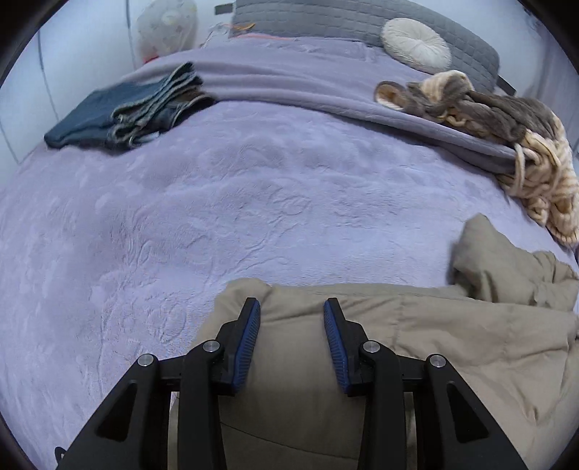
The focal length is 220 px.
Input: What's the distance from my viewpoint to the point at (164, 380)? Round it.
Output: 6 cm
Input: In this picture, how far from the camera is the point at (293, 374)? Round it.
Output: 9 cm
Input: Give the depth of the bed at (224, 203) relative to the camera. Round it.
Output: 18 cm
